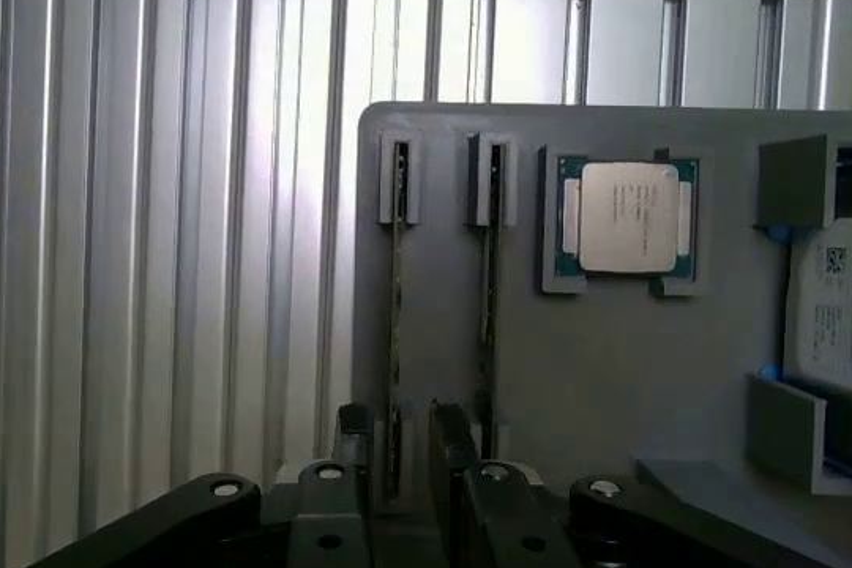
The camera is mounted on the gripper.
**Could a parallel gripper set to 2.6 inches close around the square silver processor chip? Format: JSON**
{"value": true}

